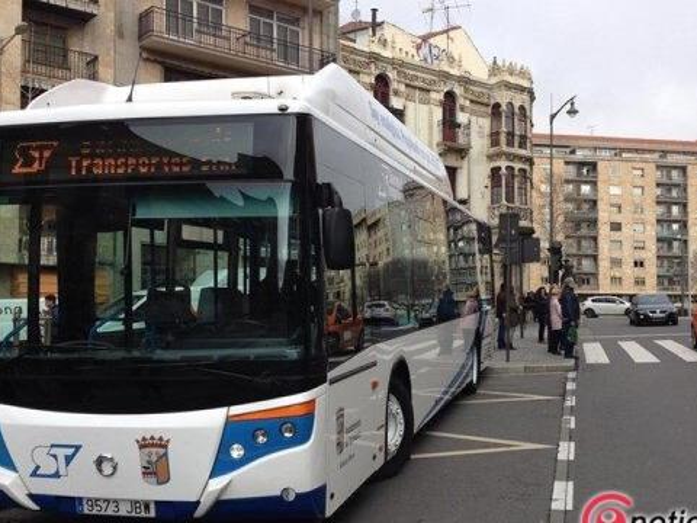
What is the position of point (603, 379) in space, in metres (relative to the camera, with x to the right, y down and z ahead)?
(4.25, 1.97, 14.22)

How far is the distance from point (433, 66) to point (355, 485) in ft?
129

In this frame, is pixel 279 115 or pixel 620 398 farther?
pixel 620 398

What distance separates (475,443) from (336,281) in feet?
12.7

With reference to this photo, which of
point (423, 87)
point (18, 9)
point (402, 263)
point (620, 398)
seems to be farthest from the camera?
point (423, 87)

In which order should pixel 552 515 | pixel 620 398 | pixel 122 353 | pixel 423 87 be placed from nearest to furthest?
pixel 122 353
pixel 552 515
pixel 620 398
pixel 423 87

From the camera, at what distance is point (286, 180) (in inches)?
197

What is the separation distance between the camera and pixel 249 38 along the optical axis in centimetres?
2985

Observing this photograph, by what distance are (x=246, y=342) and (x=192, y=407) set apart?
0.47 m

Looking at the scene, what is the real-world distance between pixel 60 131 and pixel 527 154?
4431 cm

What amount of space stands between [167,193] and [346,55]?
34848mm

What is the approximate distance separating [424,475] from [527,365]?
9.16 m

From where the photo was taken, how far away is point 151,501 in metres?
4.82

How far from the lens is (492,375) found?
15485mm

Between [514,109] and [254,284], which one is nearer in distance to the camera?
[254,284]

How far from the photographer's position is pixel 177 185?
201 inches

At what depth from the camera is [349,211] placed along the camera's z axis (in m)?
5.22

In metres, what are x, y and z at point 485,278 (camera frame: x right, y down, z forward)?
(2.18, 0.27, 13.61)

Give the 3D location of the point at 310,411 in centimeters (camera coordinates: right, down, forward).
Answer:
(-22, 85, 484)

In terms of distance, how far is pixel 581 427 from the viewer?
31.0ft

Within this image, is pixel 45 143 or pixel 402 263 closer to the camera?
pixel 45 143

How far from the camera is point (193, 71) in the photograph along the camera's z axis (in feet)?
94.3

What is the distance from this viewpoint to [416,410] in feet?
26.3
